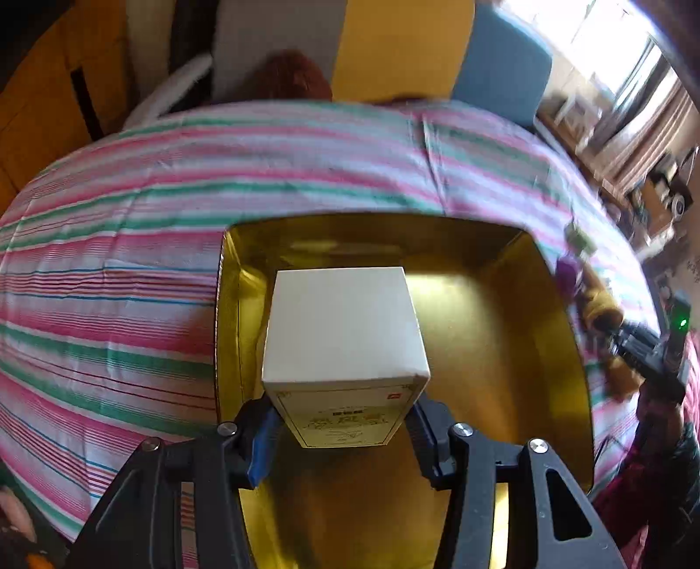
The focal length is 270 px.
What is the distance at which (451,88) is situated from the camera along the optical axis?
600 mm

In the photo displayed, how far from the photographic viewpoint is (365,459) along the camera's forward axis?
0.551 ft

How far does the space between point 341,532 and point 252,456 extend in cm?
14.0

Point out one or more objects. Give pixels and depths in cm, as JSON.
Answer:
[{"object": "gold-lined open box", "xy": [559, 315], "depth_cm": 19.0}]

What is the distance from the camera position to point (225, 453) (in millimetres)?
67

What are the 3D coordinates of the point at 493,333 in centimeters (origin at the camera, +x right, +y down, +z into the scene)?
(14.0, 2.6, 22.4)

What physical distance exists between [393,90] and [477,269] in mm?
738

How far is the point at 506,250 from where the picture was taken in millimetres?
240

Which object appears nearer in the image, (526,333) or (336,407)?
(336,407)

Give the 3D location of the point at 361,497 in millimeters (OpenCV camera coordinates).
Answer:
(12, 136, 156)

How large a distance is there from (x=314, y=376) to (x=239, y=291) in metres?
0.14

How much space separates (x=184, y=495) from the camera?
133 mm

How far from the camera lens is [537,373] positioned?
0.21 meters

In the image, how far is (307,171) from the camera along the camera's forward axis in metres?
0.26

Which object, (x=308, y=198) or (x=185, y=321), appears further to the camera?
(x=308, y=198)

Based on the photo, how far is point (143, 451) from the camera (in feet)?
0.19

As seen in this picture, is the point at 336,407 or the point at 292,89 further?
the point at 292,89

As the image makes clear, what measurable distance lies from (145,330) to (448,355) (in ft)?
0.82
